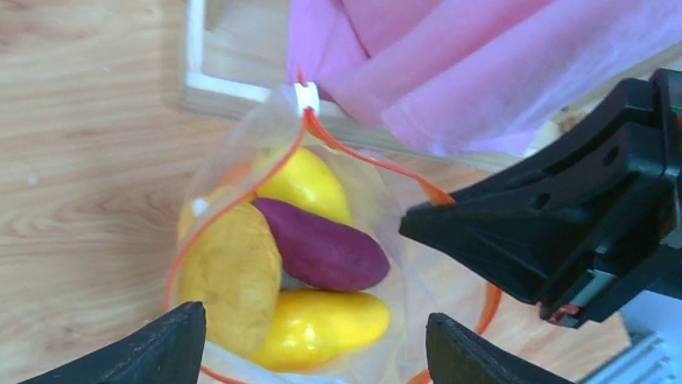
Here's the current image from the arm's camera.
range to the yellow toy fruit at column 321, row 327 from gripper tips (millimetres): 147
